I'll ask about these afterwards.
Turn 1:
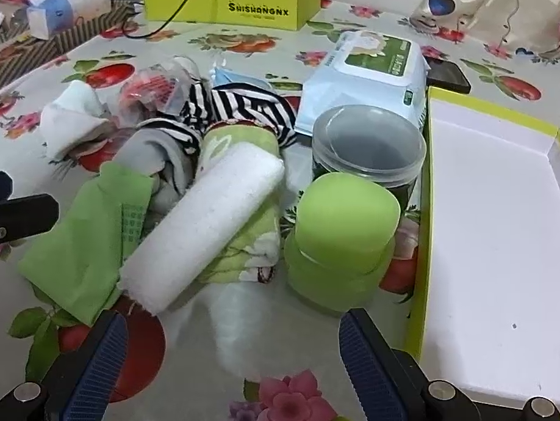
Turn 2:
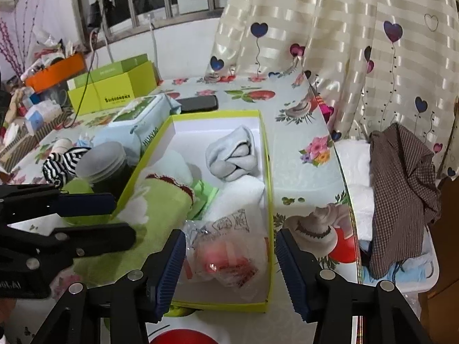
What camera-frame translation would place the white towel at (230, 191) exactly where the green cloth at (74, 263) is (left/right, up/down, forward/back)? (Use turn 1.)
left 10.0 cm, down 4.2 cm, forward 4.0 cm
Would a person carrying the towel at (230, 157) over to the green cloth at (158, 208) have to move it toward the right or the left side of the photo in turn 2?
left
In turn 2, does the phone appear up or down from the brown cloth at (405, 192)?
up
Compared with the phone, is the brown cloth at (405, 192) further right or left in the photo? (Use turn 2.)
right
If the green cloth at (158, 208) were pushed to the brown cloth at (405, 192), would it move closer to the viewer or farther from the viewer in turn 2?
farther
